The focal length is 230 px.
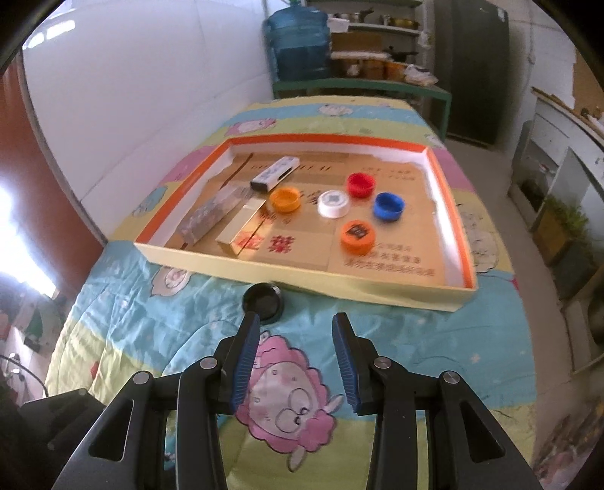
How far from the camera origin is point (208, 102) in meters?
0.44

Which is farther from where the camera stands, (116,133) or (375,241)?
(116,133)

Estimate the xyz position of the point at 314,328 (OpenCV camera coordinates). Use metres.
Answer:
(0.011, 0.049, 0.156)

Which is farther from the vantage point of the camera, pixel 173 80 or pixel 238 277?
pixel 173 80

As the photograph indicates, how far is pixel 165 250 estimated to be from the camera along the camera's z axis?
17.8cm

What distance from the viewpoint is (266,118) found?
466mm

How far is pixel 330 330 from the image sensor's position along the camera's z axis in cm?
15.4

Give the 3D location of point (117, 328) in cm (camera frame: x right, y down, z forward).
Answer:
(-17.4, 6.8, 16.8)

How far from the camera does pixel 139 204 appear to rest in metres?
0.30

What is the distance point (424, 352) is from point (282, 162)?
0.849 ft

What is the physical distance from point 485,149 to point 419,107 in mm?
710

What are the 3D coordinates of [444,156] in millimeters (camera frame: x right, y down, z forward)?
(237, -164, 298)

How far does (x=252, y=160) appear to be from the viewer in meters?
0.32

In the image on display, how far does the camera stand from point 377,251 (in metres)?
0.19

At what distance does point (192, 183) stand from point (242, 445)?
0.28 m

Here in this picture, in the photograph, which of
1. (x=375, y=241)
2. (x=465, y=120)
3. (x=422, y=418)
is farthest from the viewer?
(x=465, y=120)

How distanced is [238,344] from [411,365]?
4.51 inches

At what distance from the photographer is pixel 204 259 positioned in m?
0.17

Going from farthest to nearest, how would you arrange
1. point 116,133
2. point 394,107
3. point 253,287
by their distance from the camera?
point 394,107
point 116,133
point 253,287

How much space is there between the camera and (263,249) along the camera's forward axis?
20.6 centimetres

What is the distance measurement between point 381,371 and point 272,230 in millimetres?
170

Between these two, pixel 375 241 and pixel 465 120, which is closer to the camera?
pixel 375 241

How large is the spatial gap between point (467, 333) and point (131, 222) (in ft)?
1.33
